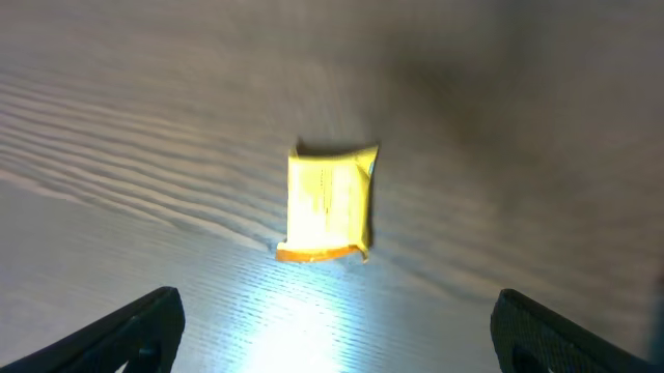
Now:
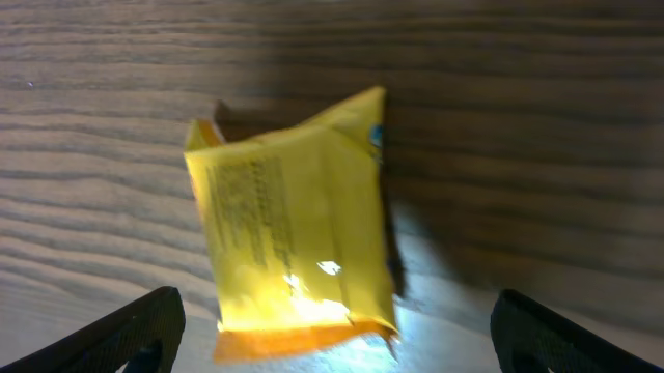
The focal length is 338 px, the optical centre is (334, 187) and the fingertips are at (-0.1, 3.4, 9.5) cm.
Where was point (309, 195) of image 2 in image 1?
[343, 187]
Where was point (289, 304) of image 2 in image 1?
[324, 234]
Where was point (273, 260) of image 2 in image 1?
[321, 212]
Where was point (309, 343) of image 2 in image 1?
[324, 256]
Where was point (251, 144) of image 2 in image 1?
[322, 161]
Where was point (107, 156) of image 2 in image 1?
[230, 154]
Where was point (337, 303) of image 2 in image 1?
[345, 236]
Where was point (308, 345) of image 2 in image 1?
[324, 257]
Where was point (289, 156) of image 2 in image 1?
[337, 169]
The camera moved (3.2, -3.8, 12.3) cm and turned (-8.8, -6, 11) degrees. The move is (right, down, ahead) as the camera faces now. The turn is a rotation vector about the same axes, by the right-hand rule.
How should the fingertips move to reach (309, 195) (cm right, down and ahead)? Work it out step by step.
In image 1: (343, 187)
Lens distortion: small
Corrected for the turn = (343, 187) rotated by (8.8, 6, -11) degrees = (374, 130)
Shift in x = 374 - 309 = 65 px
Pixels from centre = 374 - 334 = 40 px
Depth = (focal length * move right - pixels from centre * move ahead) / shift = (338 * 3.2 - 40 * 12.3) / 65 = (1081.6 - 492) / 65 = 589.6 / 65 = 9.1 cm
Right of the camera = (x - centre x) * depth / focal length = (309 - 334) * 9.1 / 338 = -0.7 cm
Down from the camera = (y - centre y) * depth / focal length = (195 - 187) * 9.1 / 338 = 0.2 cm
Offset = (right, down, depth) - fingertips = (-0.7, 0.2, 9.1) - (-0.1, 3.4, 9.5) = (-0.6, -3.2, -0.4) cm
Would closing now pinch that exact spot? no
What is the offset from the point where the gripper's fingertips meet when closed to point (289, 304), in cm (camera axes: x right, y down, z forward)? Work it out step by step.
In image 1: (324, 234)
Lens distortion: small
Corrected for the turn = (324, 234) rotated by (8.8, 6, -11) degrees = (363, 180)
Shift in y = 180 - 304 = -124 px
Pixels from centre = 180 - 187 = -7 px
Depth = (focal length * move down - pixels from centre * move ahead) / shift = (338 * (-3.8) - (-7) * 12.3) / (-124) = (-1284.4 - (-86.1)) / (-124) = -1198.3 / (-124) = 9.7 cm
Right of the camera = (x - centre x) * depth / focal length = (289 - 334) * 9.7 / 338 = -1.3 cm
Down from the camera = (y - centre y) * depth / focal length = (304 - 187) * 9.7 / 338 = 3.4 cm
Offset = (right, down, depth) - fingertips = (-1.3, 3.4, 9.7) - (-0.1, 3.4, 9.5) = (-1.2, 0.0, 0.2) cm
Would closing now pinch that exact spot? yes
